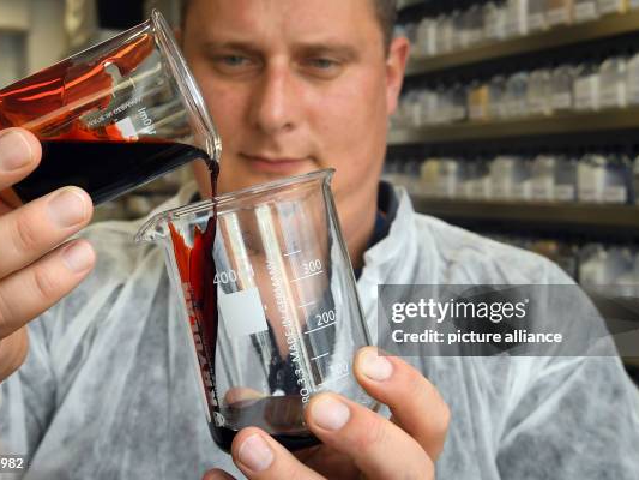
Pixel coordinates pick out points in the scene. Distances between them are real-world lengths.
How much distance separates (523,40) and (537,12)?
0.12 metres

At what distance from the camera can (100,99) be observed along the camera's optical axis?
2.57ft

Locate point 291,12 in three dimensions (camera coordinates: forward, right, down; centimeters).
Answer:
(137, -5, -39)

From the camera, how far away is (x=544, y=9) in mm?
2844

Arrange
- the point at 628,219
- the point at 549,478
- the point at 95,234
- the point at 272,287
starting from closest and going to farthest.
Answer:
the point at 272,287
the point at 549,478
the point at 95,234
the point at 628,219

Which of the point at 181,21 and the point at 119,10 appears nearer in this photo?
the point at 181,21

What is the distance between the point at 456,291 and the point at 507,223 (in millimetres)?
2212

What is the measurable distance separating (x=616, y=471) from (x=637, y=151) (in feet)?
5.41

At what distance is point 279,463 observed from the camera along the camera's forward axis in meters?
0.74

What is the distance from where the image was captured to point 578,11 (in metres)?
2.66

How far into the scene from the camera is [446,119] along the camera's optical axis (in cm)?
344

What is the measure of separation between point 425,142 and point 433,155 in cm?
29

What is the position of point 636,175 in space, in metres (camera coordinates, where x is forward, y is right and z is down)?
(2.50, 1.00, -0.20)

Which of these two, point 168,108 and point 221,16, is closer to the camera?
point 168,108

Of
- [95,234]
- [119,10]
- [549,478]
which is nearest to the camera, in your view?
[549,478]

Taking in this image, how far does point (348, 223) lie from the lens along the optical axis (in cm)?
156

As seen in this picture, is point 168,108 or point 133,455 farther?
point 133,455

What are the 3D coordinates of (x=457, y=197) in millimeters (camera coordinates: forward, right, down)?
(3403, 592, -183)

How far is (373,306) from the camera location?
139 centimetres

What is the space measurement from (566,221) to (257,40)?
1.73 m

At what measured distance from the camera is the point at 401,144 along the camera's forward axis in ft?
12.8

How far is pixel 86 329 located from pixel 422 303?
0.66 metres

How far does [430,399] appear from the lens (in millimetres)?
826
